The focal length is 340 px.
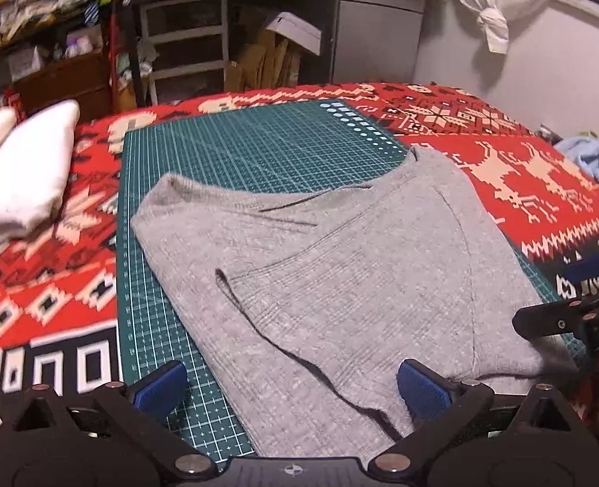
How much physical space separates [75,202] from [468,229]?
33.4 cm

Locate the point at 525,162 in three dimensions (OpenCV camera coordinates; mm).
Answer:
(308, -121, 380)

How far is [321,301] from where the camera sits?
172 millimetres

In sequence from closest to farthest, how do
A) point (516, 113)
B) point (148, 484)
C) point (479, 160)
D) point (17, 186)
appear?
point (148, 484)
point (17, 186)
point (479, 160)
point (516, 113)

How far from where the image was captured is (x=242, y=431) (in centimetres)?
13.7

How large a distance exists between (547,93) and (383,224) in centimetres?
143.7

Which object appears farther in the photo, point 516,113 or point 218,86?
point 218,86

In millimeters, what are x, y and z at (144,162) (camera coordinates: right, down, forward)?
(-156, -86, 313)

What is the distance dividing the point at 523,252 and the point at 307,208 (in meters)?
0.18

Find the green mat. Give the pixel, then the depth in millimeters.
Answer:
(222,159), 316 millimeters

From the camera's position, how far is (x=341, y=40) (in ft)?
4.79

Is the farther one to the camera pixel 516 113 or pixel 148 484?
pixel 516 113

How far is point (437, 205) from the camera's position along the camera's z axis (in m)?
0.24

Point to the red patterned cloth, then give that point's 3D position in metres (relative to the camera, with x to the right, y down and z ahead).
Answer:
(22, 296), at (-0.204, 0.031, 0.185)

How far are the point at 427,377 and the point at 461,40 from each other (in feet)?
6.04

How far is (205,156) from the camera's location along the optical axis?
32.2 centimetres

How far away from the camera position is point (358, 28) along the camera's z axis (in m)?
1.44

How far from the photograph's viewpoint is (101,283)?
7.81 inches

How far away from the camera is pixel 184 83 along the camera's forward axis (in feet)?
5.54
